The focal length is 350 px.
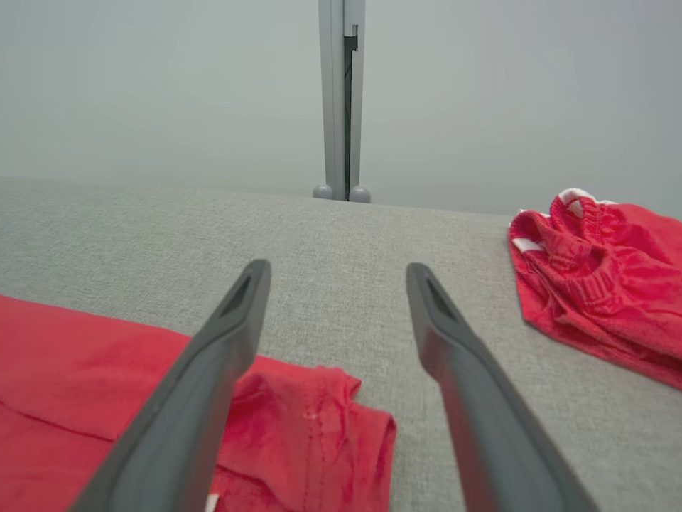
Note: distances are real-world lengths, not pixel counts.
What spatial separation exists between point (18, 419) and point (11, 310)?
0.082 m

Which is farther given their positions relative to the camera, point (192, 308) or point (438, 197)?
point (438, 197)

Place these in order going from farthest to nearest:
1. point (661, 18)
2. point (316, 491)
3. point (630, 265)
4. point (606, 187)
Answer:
1. point (606, 187)
2. point (661, 18)
3. point (630, 265)
4. point (316, 491)

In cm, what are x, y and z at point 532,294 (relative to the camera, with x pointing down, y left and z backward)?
(2.6, -13.1, -23.7)

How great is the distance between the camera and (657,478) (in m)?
0.144

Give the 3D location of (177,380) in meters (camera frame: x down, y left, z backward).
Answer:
(0.024, 0.032, -0.067)

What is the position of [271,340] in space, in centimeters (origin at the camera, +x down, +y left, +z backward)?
(4.9, 4.1, -20.3)

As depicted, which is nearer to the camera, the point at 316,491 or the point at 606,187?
the point at 316,491

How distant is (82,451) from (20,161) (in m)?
0.970

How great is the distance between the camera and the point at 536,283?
0.777 ft

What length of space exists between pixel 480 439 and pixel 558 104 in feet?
1.995

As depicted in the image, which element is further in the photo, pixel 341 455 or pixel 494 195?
pixel 494 195

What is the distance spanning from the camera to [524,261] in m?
0.264

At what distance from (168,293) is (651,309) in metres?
0.290

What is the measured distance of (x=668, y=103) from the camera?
1.577ft

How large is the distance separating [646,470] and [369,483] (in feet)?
0.408

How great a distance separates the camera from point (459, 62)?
51.1 cm

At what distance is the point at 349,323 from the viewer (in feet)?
0.704

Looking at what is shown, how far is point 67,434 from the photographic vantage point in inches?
6.21

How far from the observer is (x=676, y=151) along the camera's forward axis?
0.514m

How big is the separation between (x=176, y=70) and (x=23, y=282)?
502 millimetres

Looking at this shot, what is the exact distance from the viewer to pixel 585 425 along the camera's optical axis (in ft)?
0.538

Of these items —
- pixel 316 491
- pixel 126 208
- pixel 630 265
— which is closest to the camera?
pixel 316 491
